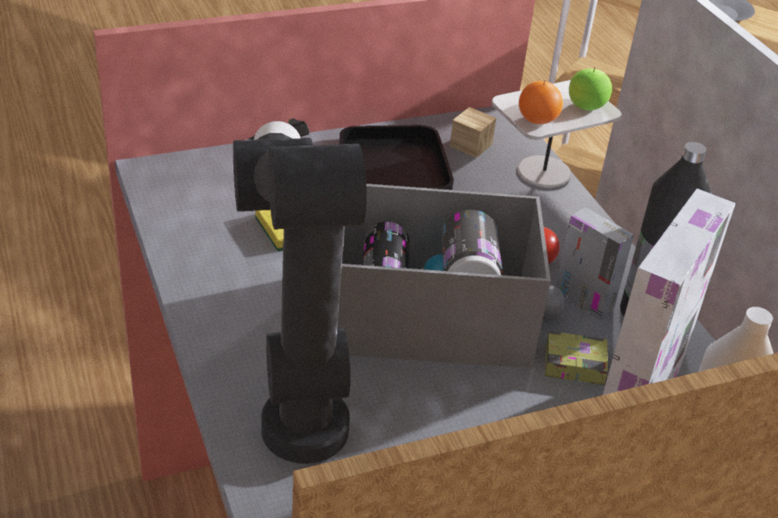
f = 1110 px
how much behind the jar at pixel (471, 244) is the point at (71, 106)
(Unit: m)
about 2.14 meters

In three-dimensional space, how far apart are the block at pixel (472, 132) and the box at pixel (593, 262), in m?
about 0.45 meters

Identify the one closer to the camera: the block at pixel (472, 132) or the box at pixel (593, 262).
the box

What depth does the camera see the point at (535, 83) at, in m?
about 1.87 meters

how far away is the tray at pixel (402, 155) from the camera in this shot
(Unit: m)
about 2.05 meters

